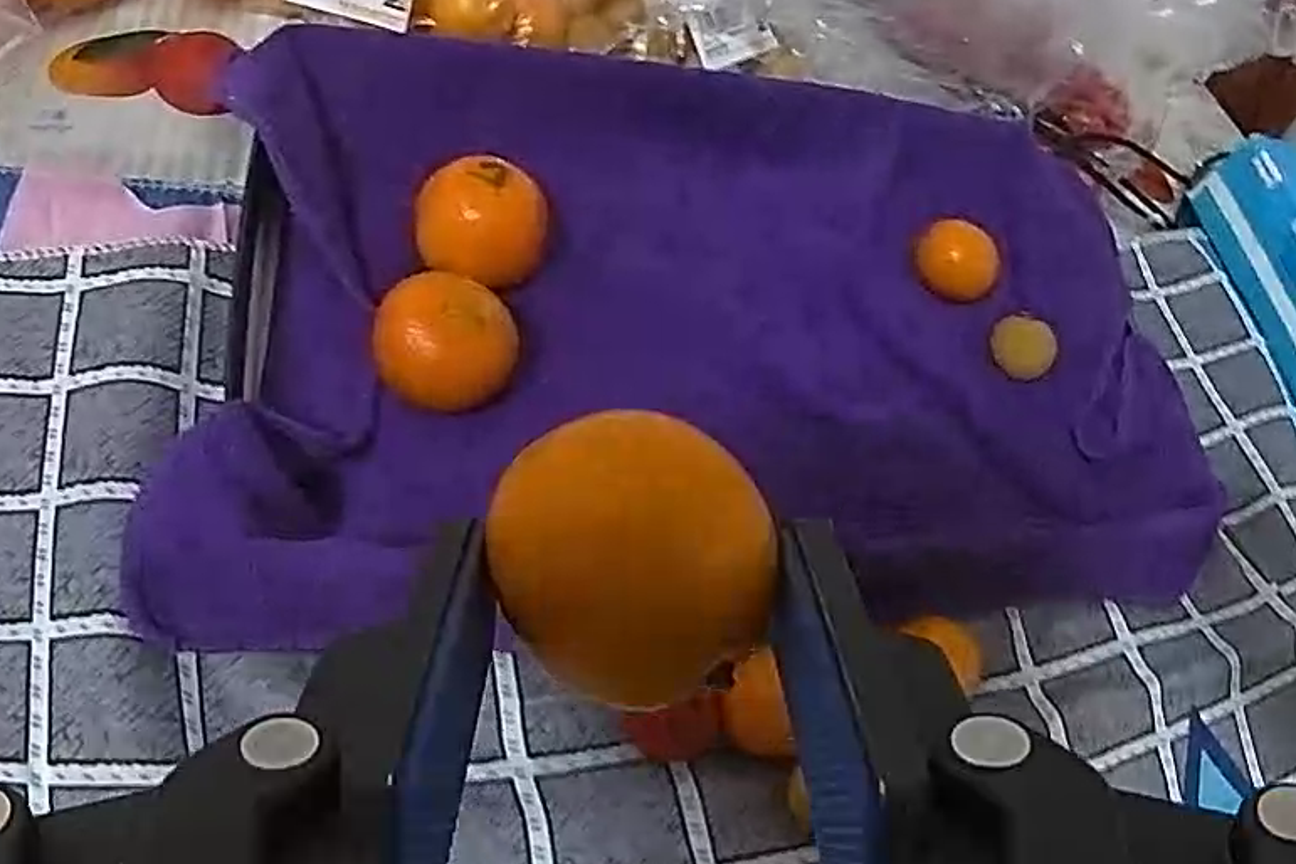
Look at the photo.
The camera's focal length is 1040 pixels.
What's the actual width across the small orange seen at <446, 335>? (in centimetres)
4.2 centimetres, roughly.

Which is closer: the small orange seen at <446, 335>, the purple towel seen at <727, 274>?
It's the small orange.

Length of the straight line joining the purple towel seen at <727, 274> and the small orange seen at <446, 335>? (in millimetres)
My estimate is 123 millimetres.

